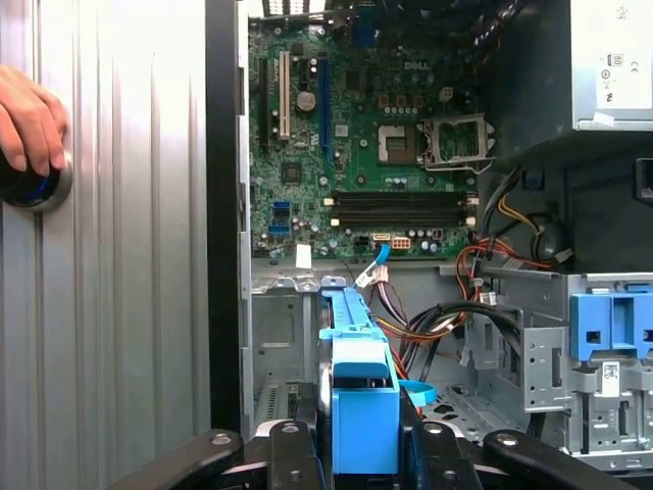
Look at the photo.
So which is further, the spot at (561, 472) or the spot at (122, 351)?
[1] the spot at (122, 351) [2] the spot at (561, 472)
1
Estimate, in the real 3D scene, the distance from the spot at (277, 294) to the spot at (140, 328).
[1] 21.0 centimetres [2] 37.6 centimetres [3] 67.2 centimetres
1
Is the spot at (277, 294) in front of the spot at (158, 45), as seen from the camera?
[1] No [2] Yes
2
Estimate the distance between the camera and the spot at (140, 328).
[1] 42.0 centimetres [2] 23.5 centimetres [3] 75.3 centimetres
1
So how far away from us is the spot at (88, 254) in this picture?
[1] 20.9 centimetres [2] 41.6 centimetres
2
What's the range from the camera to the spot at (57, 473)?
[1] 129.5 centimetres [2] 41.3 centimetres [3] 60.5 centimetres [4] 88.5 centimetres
2
